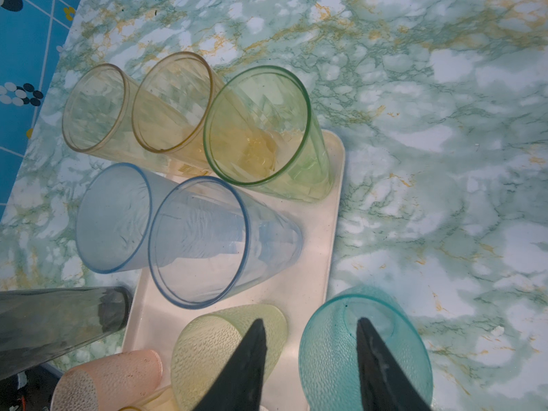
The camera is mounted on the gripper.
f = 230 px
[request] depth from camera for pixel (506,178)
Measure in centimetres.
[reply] 20.4 cm
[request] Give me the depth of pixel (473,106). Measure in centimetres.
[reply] 22.6 cm
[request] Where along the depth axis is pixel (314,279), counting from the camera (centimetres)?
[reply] 26.4 cm
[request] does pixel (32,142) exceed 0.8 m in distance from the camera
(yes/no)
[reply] no
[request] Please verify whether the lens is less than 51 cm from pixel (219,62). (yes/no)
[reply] yes
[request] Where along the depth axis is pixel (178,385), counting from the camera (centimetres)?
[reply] 20.0 cm
